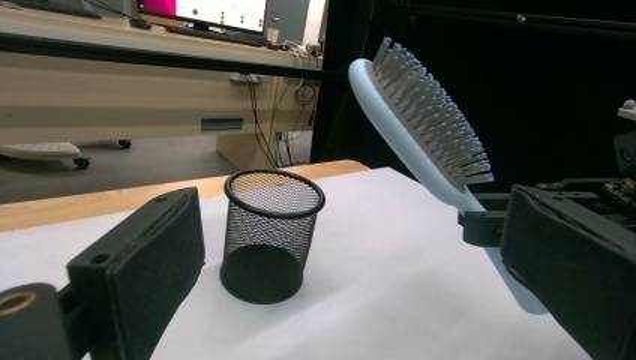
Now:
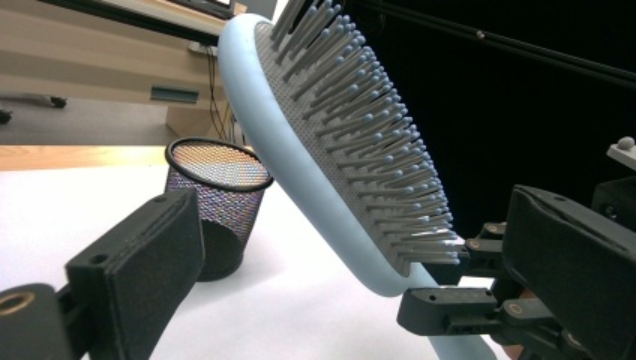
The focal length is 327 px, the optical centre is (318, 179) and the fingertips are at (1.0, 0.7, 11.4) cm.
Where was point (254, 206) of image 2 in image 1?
[309, 230]
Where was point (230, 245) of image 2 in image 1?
[291, 267]
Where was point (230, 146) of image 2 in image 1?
[280, 173]
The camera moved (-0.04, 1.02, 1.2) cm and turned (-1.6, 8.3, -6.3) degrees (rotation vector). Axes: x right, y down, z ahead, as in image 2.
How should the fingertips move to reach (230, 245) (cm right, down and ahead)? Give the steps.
In image 1: (291, 267)
Lens distortion: small
Without the rotation = (291, 267) rotated by (1.6, -8.3, 6.3) degrees = (234, 253)
Parallax in y = 253 − 245 = 8 px, too small to triangulate
Estimated depth ≈ 27.8 cm
Right of the camera = (x − centre x) × depth ÷ focal length = (230 − 318) × 27.8 ÷ 327 = -7.5 cm
Down from the camera = (y − centre y) × depth ÷ focal length = (245 − 179) × 27.8 ÷ 327 = 5.6 cm
Offset = (right, down, depth) − fingertips = (-7.5, 5.6, 27.8) − (1.0, 0.7, 11.4) = (-8.5, 4.9, 16.4) cm
Between the fingers? no
